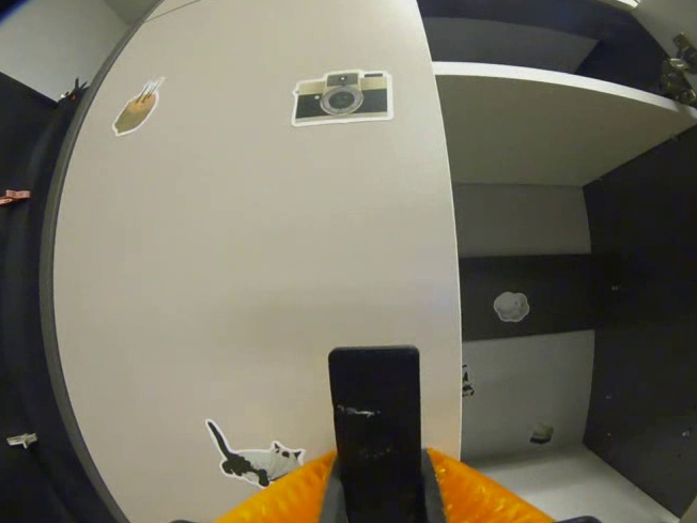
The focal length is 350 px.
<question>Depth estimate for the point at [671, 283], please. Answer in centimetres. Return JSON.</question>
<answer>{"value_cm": 23.5}</answer>
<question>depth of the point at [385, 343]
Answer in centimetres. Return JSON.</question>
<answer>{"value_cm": 14.3}</answer>
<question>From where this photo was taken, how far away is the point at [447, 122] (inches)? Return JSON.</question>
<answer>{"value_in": 10.4}</answer>
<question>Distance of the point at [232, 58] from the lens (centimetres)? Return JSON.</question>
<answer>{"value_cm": 17.5}</answer>
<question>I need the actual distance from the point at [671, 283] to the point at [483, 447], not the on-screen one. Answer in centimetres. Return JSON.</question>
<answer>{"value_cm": 39.1}</answer>
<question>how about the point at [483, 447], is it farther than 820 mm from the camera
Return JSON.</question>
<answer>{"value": false}</answer>
